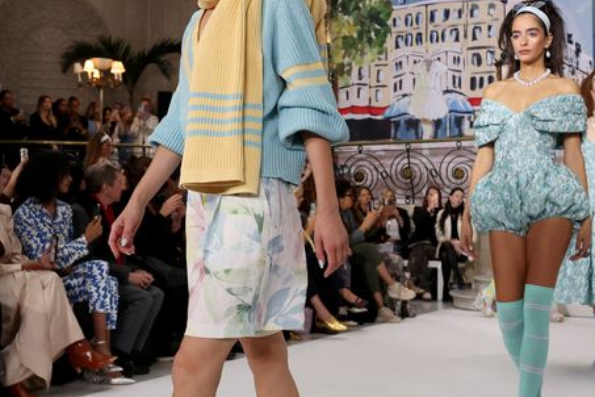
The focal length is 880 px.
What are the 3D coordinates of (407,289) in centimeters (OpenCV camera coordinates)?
(96, 79, 757)

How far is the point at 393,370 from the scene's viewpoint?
4907 mm

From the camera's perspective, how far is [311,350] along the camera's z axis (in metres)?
5.69

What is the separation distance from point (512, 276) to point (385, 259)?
468cm

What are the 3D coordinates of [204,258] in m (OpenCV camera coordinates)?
(-0.20, 0.13, 1.93)

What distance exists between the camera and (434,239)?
9.95 metres

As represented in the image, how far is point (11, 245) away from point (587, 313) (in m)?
5.29

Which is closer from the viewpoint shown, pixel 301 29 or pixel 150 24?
pixel 301 29

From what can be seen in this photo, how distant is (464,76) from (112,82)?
19.2ft

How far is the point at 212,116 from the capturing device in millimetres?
1926

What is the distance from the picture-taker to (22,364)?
400 centimetres

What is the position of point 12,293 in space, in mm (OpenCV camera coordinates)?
(-1334, 447, 4137)

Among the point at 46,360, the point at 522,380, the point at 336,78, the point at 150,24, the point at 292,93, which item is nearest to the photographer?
the point at 292,93

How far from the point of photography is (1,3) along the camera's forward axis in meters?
16.1

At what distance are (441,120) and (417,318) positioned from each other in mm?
6284

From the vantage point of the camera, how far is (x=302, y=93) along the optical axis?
1.92m

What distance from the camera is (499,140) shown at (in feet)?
11.1

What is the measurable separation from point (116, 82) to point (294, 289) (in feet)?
44.7

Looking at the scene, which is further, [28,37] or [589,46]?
[28,37]

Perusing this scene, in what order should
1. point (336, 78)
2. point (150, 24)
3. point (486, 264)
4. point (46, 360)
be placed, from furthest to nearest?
point (150, 24) > point (336, 78) > point (486, 264) > point (46, 360)

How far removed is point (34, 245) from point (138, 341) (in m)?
0.81

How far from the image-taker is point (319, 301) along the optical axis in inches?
262

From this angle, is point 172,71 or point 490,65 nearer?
point 490,65
